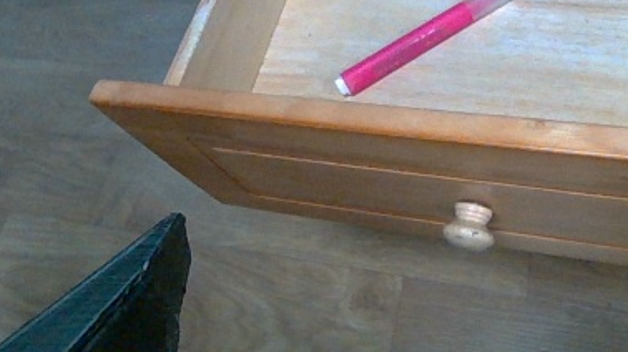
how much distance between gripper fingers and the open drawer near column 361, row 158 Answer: ~8.0 inches.
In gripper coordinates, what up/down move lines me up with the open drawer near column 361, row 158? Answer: Down: 4.4 inches.
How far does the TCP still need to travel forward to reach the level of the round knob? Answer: ~6.4 inches.
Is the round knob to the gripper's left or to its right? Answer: Right.
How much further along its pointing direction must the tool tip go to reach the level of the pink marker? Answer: ~11.5 inches.
